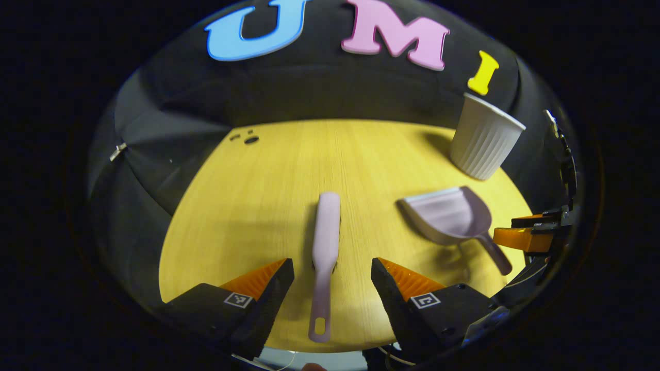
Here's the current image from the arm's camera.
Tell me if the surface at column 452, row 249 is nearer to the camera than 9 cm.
No

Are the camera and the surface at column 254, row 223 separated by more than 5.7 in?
Yes

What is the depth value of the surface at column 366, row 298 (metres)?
0.188

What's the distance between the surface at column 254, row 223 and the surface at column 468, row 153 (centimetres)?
55.4

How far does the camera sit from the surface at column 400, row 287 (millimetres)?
87

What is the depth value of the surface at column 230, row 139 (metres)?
0.522

